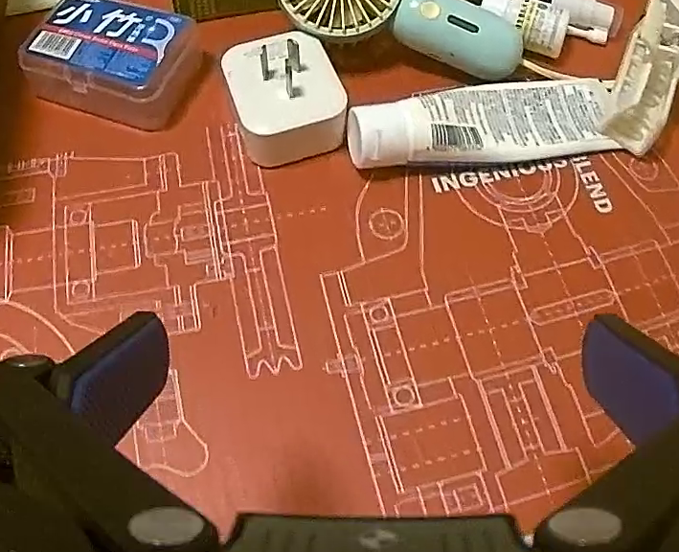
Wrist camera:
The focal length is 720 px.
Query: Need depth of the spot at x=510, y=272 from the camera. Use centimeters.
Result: about 30.1 centimeters
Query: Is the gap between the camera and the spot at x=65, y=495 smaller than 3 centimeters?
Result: no
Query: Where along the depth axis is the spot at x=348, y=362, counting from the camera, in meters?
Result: about 0.282 meters
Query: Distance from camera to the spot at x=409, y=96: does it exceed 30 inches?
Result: no
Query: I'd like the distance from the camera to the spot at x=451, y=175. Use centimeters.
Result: about 32.3 centimeters
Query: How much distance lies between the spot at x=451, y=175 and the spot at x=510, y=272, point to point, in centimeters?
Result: about 5.5 centimeters
